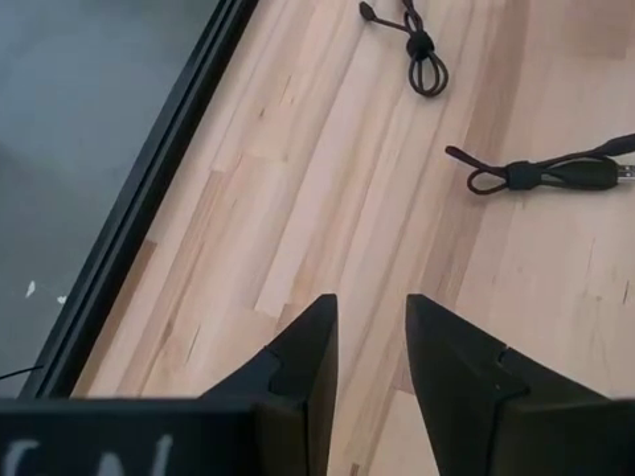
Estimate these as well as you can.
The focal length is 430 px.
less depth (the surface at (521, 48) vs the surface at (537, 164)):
The surface at (537, 164)
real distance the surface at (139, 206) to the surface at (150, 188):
1.9 cm
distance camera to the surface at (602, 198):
26.7 cm
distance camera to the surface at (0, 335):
160.9 cm
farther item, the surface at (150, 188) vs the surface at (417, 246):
The surface at (150, 188)
